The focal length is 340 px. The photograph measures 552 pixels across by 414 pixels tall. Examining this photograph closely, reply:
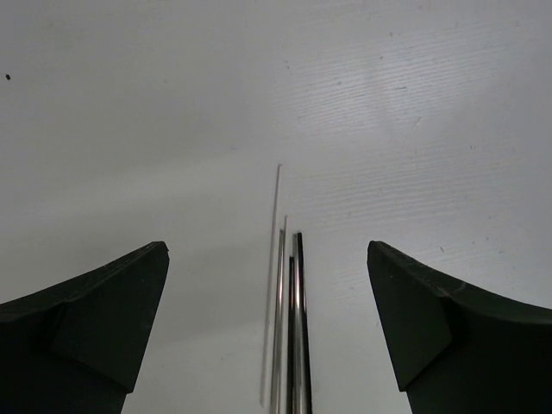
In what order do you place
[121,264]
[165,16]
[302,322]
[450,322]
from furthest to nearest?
[302,322] → [165,16] → [121,264] → [450,322]

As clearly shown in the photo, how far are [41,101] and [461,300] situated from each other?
326 millimetres

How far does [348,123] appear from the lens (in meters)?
0.286

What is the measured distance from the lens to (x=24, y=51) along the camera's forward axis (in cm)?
26.6

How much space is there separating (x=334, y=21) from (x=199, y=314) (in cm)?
27.7

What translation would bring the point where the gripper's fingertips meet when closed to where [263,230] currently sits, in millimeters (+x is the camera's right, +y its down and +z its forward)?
(-7, 0, 149)

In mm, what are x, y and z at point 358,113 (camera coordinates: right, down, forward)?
(68, -83, 285)

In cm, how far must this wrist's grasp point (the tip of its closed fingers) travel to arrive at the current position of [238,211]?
14.9

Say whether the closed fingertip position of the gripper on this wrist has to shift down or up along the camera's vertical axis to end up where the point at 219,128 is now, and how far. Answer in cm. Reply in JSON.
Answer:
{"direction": "up", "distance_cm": 8.6}

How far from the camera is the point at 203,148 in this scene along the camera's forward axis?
28.5 centimetres

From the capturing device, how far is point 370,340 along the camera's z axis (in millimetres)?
322

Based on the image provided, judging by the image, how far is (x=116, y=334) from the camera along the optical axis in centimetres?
10.5

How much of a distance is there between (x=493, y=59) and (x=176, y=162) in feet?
0.923

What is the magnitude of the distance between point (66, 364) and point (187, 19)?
0.267m

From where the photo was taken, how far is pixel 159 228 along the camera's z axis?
0.295m

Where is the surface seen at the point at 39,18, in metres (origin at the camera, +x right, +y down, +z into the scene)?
(-0.188, -0.152, 0.263)

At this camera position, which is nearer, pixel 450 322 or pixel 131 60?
pixel 450 322

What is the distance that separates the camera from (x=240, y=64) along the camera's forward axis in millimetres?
274

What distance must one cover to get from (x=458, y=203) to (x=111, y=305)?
0.294 meters

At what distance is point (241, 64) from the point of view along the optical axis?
0.274 m

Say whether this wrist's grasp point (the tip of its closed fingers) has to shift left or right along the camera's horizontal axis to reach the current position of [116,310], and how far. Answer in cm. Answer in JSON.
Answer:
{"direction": "left", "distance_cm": 4.5}

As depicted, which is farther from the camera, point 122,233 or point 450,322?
point 122,233

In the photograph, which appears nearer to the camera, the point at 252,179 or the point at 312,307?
the point at 252,179

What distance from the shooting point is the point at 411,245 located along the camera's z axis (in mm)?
307

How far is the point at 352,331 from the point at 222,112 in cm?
23.2

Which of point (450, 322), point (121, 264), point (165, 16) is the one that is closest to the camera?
point (450, 322)

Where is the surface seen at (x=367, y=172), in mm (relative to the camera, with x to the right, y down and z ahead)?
(78, -34, 294)
